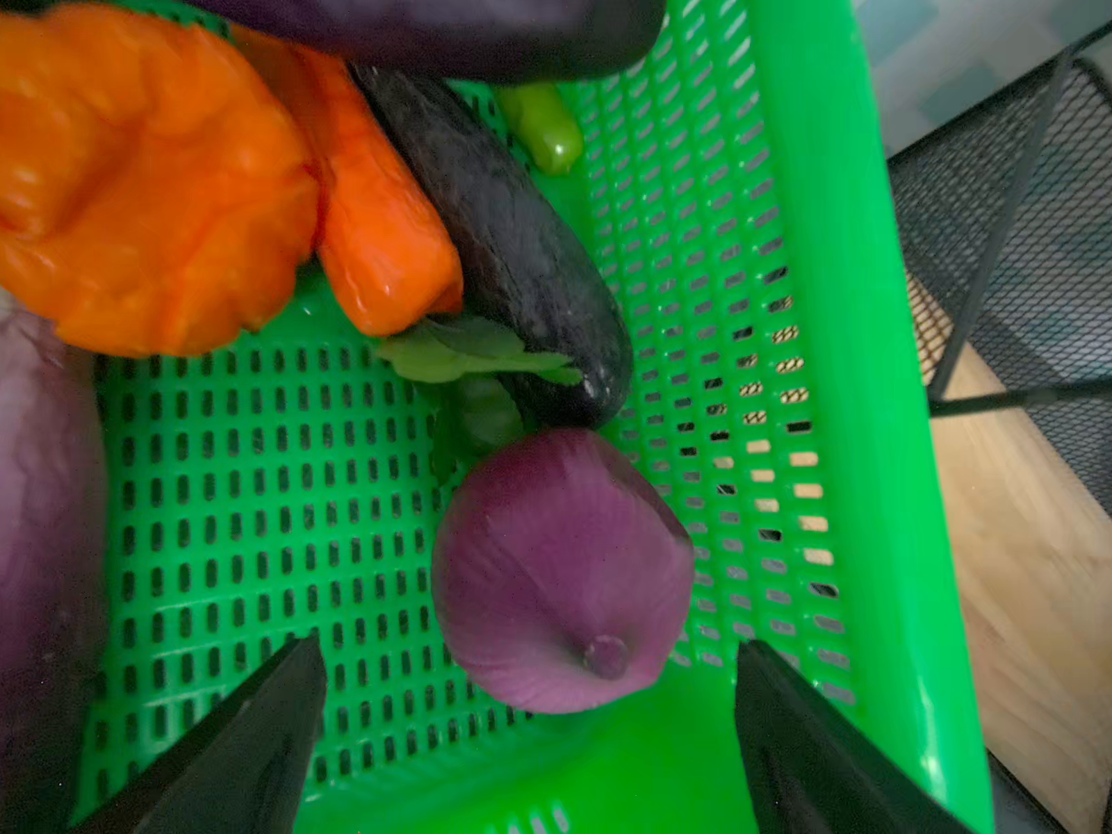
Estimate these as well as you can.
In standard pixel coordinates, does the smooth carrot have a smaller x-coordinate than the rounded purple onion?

yes

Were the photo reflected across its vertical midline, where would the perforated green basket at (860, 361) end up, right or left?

left

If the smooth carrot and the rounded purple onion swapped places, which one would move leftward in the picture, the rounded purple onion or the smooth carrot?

the rounded purple onion

